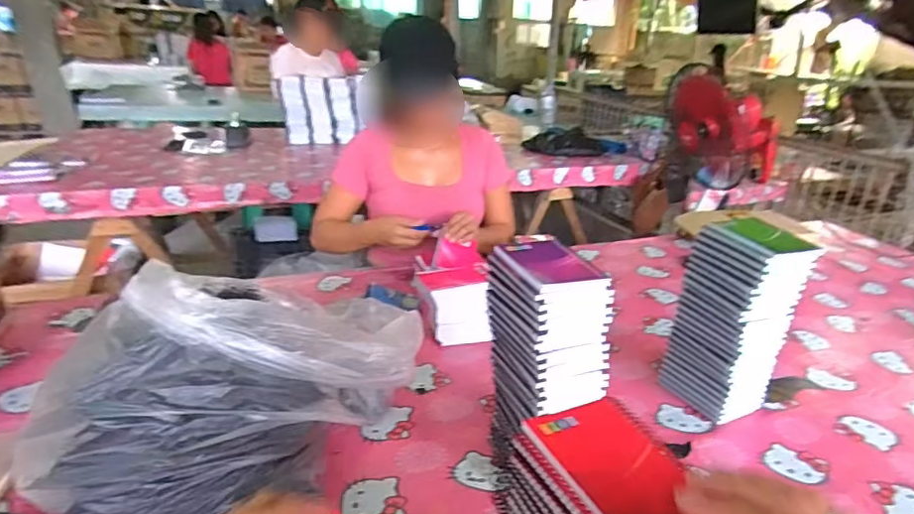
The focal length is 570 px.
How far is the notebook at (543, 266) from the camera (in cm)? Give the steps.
Edges: (490, 257), (611, 289)
Real span ≈ 13.9 cm
Apparent span = √((611 - 490)² + (289 - 257)²) = 125 px
Depth = focal length · real span / apparent span = 570 · 13.9 / 125 = 63.4 cm
